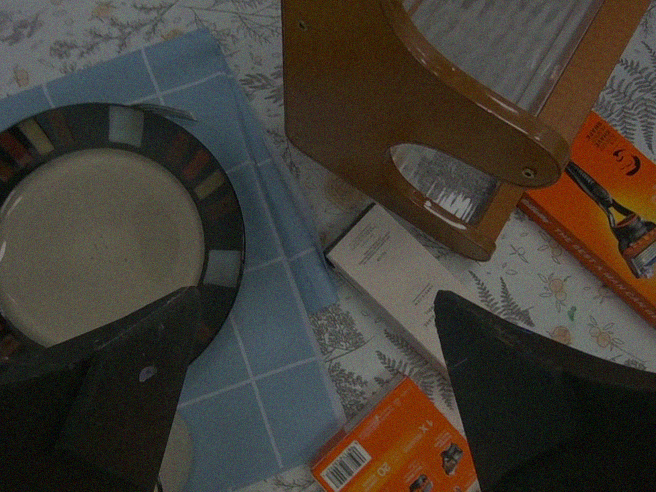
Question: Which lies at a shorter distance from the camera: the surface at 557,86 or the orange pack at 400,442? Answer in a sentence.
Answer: Comparing the surface at 557,86 and the orange pack at 400,442, the smaller distance from the camera belongs to the surface at 557,86.

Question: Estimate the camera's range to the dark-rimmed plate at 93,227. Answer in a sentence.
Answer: The camera is separated from the dark-rimmed plate at 93,227 by 0.308m.

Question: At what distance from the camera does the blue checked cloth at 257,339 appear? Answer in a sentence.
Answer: Seen from the camera, the blue checked cloth at 257,339 lies at a depth of 0.315m.

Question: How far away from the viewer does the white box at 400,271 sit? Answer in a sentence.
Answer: In this image, the depth of the white box at 400,271 is roughly 0.299m.

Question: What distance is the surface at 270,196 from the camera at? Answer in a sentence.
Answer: The surface at 270,196 is at a depth of 0.325m.

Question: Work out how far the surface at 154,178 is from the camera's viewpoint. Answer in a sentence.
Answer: The surface at 154,178 has a depth from the camera of 0.313m.

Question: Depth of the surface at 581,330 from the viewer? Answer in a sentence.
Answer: The surface at 581,330 lies at roughly 0.339m from the camera.

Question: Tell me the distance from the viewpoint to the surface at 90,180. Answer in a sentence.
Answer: The distance from the camera to the surface at 90,180 comes out to 0.311m.

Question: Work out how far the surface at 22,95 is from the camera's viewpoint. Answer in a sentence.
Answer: In camera coordinates, the surface at 22,95 has a depth of 0.321m.

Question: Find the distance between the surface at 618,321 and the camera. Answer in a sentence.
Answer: The distance between the lens and the surface at 618,321 is 0.343m.

